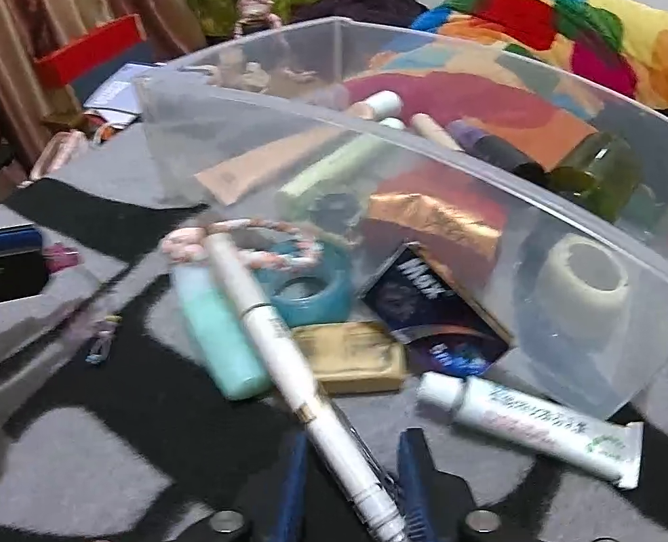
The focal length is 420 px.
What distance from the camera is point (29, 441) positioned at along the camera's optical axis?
0.122m

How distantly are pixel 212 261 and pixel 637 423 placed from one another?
0.559 feet

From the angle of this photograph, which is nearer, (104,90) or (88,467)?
(88,467)

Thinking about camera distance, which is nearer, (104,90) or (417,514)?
(417,514)

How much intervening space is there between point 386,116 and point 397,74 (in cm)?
3.2

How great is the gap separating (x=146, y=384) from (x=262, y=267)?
62 millimetres

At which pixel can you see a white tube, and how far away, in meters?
(534, 425), 0.111 meters

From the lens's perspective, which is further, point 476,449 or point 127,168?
point 127,168

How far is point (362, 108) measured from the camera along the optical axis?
0.263 metres

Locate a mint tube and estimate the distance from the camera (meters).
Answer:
[218,337], 0.139 meters

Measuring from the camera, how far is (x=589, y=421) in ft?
0.371

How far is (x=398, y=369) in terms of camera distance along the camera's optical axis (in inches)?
5.16

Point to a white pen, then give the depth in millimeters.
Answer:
(289, 364), 122 millimeters

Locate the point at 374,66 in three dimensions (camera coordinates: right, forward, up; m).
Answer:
(0.027, 0.274, 0.147)

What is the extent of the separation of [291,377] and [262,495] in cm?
4.3

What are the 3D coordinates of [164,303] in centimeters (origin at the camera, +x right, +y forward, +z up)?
(-7.3, 17.1, -1.2)

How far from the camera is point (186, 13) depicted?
154.1 centimetres

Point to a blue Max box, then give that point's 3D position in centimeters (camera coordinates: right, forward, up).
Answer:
[435,307], at (3.2, 12.9, -1.1)

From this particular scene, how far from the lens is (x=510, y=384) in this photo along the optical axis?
0.136 m

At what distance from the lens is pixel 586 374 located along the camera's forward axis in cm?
11.6

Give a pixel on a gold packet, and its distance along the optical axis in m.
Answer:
[354, 351], 0.137 m

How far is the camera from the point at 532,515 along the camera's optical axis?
0.103 meters
